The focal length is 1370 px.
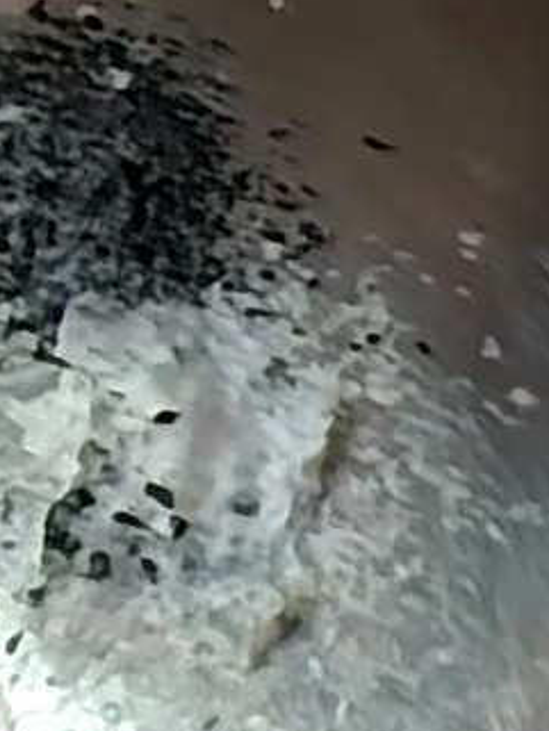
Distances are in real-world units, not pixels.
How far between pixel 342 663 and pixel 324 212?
3.32 inches

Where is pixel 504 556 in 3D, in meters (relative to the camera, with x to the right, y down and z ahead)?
(0.038, 0.032, 0.227)

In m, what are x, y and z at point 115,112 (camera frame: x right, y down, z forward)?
(-0.030, -0.047, 0.258)

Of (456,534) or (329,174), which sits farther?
(329,174)

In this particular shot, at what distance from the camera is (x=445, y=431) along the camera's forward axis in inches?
9.31

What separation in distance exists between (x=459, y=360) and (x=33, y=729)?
0.315ft

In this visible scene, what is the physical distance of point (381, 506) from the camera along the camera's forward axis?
230 millimetres

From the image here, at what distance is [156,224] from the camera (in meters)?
0.248

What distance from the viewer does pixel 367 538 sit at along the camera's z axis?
0.227m

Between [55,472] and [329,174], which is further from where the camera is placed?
[329,174]

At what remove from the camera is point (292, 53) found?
272mm

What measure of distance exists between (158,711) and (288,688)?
0.021 m

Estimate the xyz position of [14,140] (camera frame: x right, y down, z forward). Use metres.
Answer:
(-0.047, -0.041, 0.247)

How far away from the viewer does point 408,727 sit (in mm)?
214

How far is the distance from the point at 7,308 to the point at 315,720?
0.293ft

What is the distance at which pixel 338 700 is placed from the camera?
216mm

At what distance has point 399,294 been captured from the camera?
248mm

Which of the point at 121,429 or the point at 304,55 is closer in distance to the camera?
the point at 121,429

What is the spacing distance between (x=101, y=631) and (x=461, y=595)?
0.059 metres

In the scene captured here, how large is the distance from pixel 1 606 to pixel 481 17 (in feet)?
0.497

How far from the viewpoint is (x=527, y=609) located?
22.3 cm
